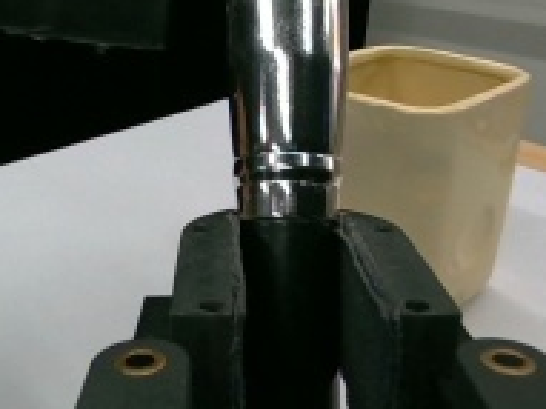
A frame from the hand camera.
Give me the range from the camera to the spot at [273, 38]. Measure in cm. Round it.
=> 9 centimeters
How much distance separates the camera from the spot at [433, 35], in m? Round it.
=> 1.62 meters
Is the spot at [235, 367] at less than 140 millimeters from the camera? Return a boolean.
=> True
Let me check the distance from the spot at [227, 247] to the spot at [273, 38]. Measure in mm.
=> 29 millimeters
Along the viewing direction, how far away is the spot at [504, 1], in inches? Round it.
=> 58 inches
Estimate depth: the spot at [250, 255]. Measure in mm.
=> 87 millimeters
